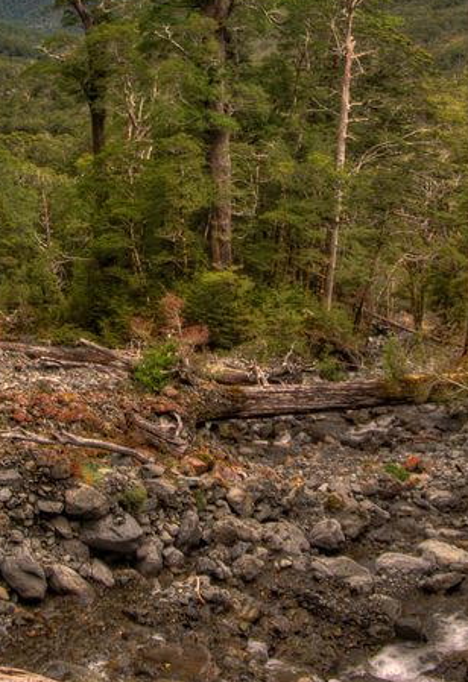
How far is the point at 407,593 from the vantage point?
320 inches

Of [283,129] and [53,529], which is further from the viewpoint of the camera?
[283,129]

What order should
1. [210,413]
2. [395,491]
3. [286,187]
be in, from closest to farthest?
[395,491], [210,413], [286,187]

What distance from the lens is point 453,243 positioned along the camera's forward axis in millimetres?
22084

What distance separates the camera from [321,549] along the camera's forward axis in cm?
899

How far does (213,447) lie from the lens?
1211 cm

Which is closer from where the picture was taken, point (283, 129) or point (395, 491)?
point (395, 491)

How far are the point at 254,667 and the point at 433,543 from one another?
3.44m

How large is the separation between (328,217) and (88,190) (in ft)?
22.3

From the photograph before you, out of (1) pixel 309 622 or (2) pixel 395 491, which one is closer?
(1) pixel 309 622

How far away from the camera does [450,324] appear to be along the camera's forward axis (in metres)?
20.9

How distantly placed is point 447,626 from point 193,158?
13.0 m

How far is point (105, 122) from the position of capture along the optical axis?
902 inches

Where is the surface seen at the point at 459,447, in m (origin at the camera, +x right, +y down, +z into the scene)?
(4.30, 1.98, 13.07)

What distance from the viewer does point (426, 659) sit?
6.86 meters

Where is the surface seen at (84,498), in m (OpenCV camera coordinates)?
(-1.70, 1.78, 8.20)

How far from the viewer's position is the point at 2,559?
7362 millimetres

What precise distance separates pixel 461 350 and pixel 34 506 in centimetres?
1102

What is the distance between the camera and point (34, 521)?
26.2 ft

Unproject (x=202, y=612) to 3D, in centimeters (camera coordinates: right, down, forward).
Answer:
(-31, 280, 748)

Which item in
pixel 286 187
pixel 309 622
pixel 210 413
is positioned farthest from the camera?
pixel 286 187

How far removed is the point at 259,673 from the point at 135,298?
1295 centimetres

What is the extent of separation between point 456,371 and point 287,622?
892 centimetres
